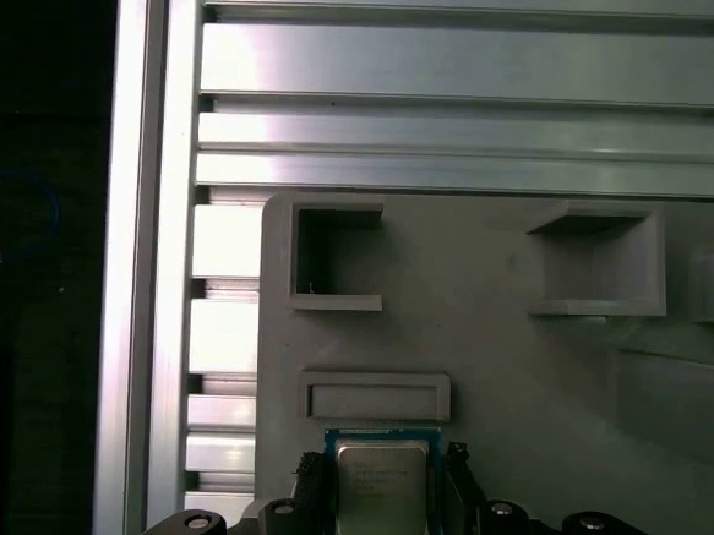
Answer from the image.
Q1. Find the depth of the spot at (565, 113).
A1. 21.3 centimetres.

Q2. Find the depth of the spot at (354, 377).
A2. 18.5 centimetres.

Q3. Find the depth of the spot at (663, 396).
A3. 16.4 centimetres.

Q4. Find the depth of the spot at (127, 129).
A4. 20.9 centimetres.

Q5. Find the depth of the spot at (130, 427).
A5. 20.1 centimetres.

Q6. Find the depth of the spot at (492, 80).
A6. 21.2 centimetres.

